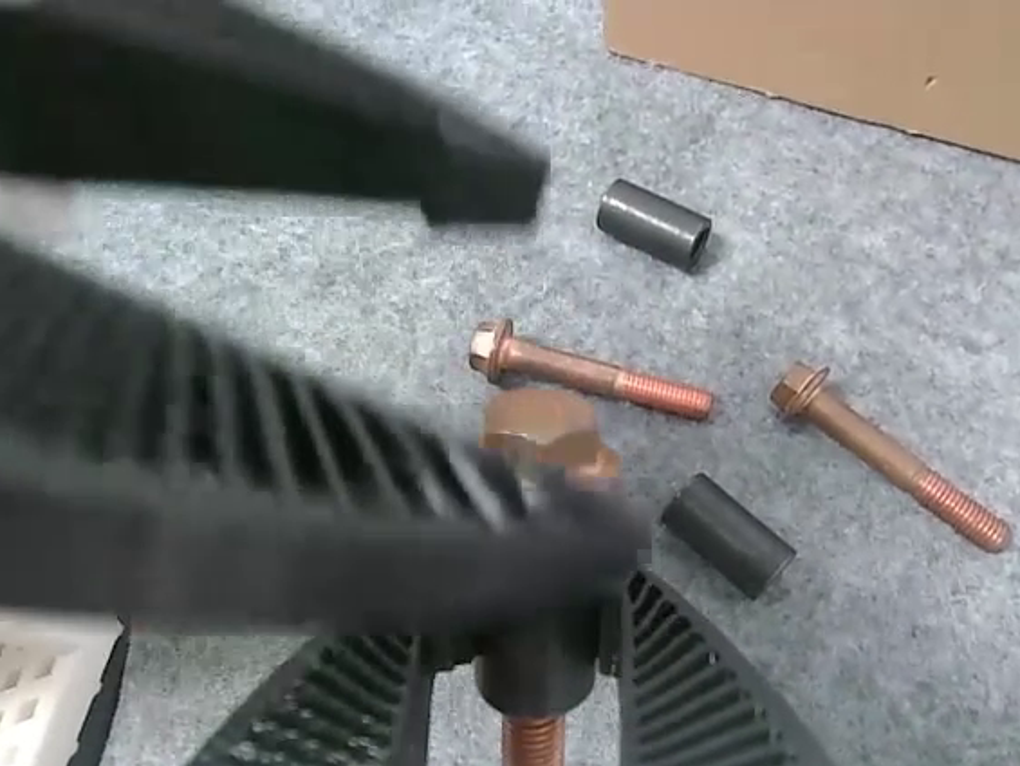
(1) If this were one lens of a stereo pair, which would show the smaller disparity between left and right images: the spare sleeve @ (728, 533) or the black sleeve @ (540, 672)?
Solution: the spare sleeve
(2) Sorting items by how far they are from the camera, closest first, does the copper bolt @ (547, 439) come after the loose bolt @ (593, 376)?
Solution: no
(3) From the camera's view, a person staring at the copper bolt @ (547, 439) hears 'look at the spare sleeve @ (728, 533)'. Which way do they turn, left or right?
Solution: right
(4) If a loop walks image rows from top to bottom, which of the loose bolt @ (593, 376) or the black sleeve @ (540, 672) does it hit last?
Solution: the black sleeve
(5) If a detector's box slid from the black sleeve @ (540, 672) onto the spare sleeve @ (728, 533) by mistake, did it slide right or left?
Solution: right
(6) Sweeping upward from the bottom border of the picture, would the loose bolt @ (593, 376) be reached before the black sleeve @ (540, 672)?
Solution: no
